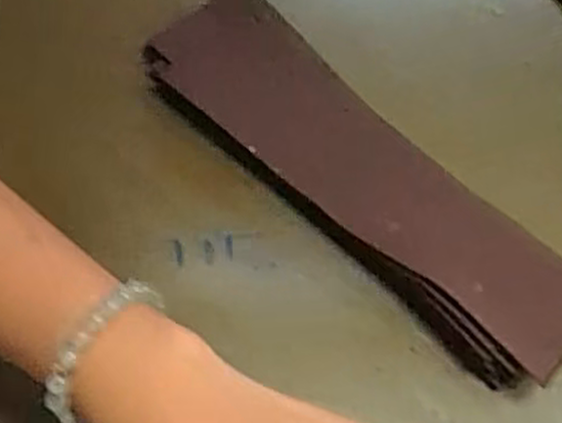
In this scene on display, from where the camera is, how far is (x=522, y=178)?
0.52m

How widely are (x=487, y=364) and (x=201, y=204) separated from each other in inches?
7.05

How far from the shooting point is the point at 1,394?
373mm

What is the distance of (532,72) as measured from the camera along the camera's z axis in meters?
0.56

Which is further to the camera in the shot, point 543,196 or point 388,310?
point 543,196

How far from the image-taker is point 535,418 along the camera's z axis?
1.314 feet

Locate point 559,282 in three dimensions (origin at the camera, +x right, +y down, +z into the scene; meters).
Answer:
(0.149, 0.037, 0.422)

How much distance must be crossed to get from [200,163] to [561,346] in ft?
0.74

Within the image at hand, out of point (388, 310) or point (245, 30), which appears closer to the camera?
point (388, 310)

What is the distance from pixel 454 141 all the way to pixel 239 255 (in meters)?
0.20

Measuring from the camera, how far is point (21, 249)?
29.5 cm

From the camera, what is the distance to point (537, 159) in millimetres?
519

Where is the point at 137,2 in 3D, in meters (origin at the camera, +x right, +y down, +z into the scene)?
(-0.166, -0.240, 0.841)

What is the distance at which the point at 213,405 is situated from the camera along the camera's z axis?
0.26 metres

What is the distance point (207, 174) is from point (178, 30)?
0.11m

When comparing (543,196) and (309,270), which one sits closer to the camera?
(309,270)

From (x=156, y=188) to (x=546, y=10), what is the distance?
34.0 cm

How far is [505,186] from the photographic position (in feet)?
1.69

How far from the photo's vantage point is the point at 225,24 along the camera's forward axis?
19.63 inches

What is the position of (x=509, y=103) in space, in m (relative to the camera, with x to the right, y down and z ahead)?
(0.163, -0.078, 0.547)

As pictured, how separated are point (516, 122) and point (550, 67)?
5.7cm
